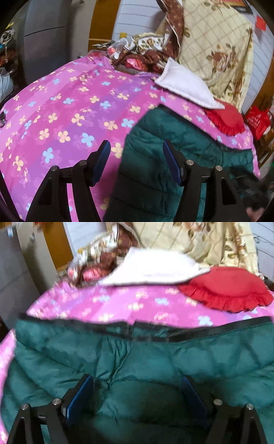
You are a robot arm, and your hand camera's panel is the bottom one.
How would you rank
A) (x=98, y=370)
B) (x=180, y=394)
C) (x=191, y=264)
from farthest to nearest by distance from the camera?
(x=191, y=264), (x=98, y=370), (x=180, y=394)

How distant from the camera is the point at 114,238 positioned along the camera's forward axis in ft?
2.013

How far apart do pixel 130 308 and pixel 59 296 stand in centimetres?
55.0

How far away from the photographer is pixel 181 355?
0.427 feet

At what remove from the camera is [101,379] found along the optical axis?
0.125 meters

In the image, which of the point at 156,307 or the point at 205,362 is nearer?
the point at 205,362

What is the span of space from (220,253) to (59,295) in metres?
0.970

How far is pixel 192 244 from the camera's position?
0.502 m

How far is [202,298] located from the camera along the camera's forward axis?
1.014ft

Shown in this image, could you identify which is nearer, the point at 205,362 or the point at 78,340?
the point at 205,362

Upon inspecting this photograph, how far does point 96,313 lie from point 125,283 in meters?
0.181

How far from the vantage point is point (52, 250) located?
86.6 centimetres

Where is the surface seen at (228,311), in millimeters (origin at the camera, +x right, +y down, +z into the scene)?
(248, -63, 268)

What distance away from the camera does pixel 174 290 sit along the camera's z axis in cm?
39.1

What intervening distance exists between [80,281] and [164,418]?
839mm

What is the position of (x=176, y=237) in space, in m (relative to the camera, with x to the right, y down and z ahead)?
(0.222, -0.551, 0.538)

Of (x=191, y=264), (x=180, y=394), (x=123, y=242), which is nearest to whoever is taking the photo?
(x=180, y=394)

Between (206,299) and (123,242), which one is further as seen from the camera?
(123,242)

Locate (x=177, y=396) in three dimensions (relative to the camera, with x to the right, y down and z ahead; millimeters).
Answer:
(38, 58, 101)

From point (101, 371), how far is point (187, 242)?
28.99 inches

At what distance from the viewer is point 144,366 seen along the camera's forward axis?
12.7 centimetres

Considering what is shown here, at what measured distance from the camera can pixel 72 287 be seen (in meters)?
0.706

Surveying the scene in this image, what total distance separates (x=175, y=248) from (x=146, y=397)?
76.8 cm
